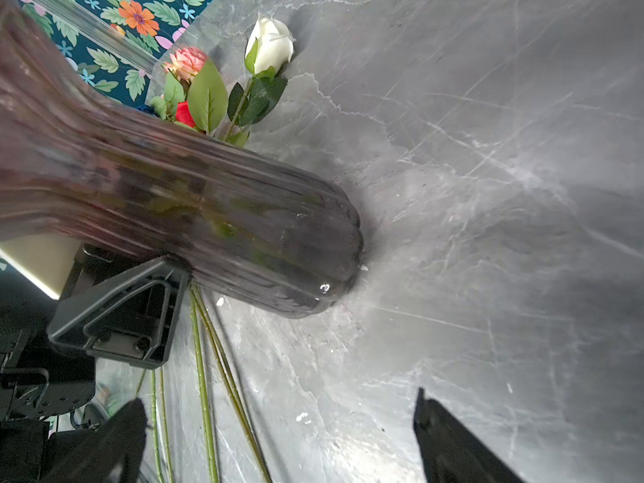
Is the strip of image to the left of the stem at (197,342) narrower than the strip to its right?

yes

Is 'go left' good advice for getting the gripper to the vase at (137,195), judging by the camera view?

yes

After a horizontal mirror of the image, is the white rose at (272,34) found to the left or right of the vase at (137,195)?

left

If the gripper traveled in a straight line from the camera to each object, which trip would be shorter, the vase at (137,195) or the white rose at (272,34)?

the vase

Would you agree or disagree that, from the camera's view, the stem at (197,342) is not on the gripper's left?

disagree

